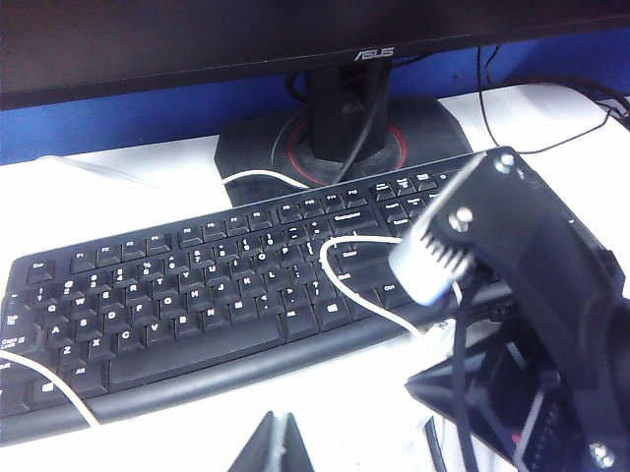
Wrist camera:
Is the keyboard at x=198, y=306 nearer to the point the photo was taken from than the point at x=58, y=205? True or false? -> true
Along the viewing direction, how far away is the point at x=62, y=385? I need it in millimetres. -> about 282 mm
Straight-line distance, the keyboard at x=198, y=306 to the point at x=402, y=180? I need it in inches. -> about 7.8 in
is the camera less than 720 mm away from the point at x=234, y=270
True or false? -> true
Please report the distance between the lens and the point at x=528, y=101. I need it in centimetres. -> about 53.3 cm
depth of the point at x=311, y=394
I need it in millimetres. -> about 308 mm
